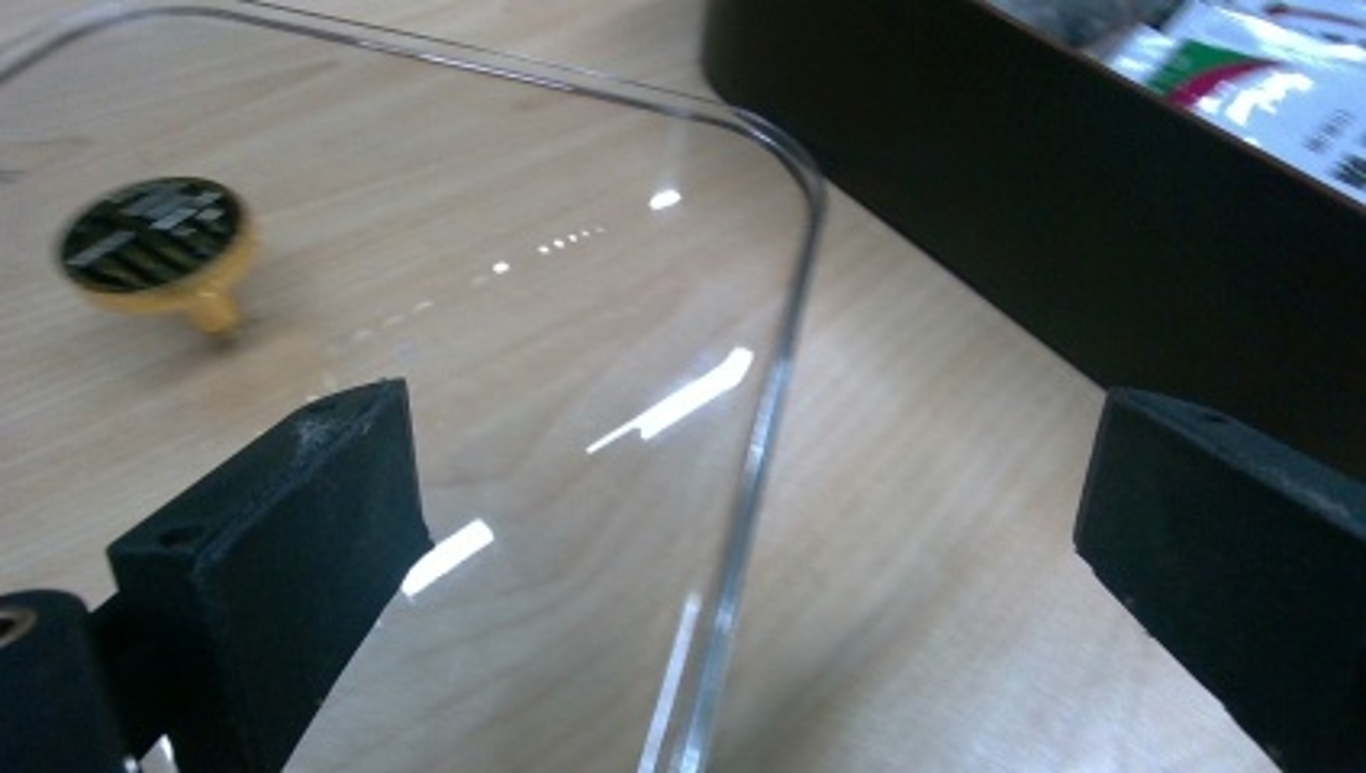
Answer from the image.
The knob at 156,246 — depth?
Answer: 13.2 cm
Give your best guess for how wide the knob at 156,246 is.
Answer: 3.4 cm
